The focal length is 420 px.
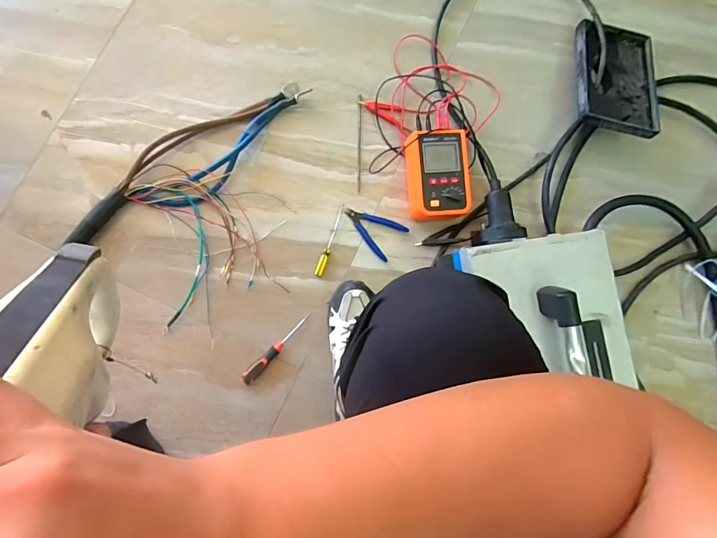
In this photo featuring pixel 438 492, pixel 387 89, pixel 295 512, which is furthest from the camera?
pixel 387 89

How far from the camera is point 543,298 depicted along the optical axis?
67.7 centimetres

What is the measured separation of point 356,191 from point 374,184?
40 mm

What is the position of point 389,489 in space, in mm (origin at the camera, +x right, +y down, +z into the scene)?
(12, 91, 176)

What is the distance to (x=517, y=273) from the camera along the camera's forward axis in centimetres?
69.1

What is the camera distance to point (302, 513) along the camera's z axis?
0.529 ft

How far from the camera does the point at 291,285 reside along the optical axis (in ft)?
2.55

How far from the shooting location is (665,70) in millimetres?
1059

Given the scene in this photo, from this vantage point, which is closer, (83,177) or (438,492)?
(438,492)

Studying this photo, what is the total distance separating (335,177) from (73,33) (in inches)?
22.57

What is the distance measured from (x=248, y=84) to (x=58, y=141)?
1.221ft

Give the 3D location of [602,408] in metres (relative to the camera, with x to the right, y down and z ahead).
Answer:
(0.117, 0.068, 0.214)

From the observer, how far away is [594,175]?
92.6 cm

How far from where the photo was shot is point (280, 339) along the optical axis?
2.495 ft

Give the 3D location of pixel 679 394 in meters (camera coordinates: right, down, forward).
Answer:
(0.655, 0.258, 0.922)

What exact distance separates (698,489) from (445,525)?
110mm

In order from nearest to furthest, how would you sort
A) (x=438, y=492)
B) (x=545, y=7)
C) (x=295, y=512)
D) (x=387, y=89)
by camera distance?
(x=295, y=512)
(x=438, y=492)
(x=387, y=89)
(x=545, y=7)

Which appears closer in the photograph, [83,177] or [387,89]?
[83,177]

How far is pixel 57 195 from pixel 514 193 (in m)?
0.90

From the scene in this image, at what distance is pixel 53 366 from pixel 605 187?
1024 mm

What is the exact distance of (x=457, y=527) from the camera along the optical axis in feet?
0.59

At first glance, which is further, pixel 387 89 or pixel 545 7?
pixel 545 7

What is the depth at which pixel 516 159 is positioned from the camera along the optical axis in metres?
0.90
